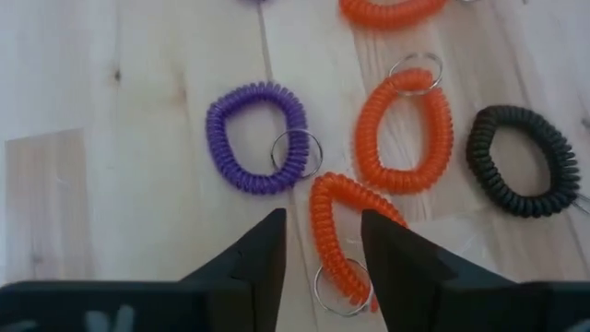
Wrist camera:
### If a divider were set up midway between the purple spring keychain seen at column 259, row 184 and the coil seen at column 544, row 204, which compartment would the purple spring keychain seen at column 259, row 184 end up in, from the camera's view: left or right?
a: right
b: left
b: left

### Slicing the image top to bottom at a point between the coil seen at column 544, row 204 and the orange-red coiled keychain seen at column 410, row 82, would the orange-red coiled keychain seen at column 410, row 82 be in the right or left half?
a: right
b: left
b: left

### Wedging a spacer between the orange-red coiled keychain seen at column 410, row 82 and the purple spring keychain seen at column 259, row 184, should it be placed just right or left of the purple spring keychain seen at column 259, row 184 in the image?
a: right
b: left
a: right

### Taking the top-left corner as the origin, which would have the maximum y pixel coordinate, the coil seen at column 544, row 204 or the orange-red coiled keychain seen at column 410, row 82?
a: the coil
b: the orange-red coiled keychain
a: the coil

